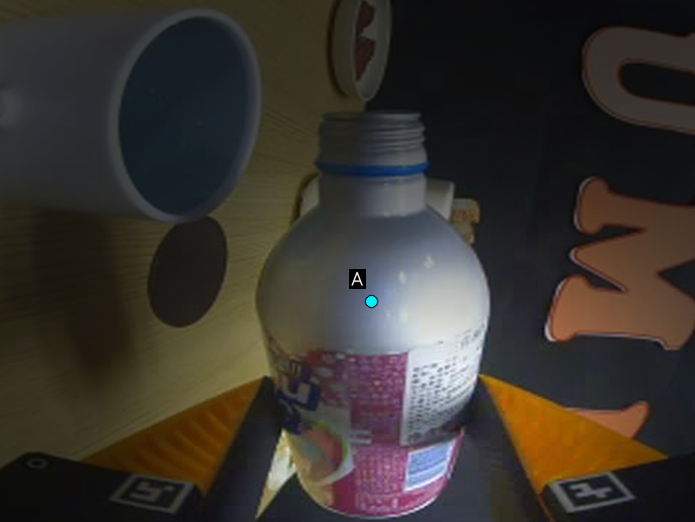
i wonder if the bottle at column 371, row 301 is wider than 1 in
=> yes
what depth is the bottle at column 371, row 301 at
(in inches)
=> 4.2
